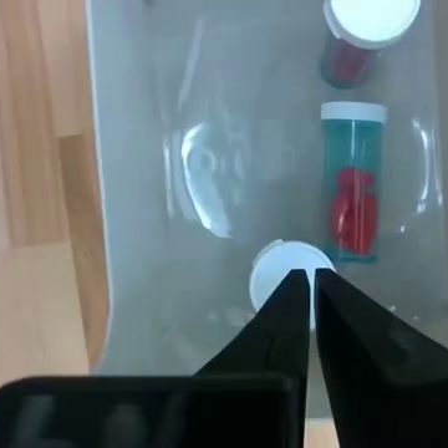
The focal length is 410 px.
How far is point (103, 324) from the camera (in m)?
0.179
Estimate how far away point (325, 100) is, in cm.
17.3
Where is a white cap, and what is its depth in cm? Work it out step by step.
Pixel: (368, 23)
Edges: (329, 24), (410, 24)
Size in pixels = 410 - 329 = 81 px
True size ≈ 2.3 cm
Distance from the camera = focal length × true size / size in pixels = 410 × 2.3 / 81 = 11.6 cm
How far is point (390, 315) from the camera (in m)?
0.078
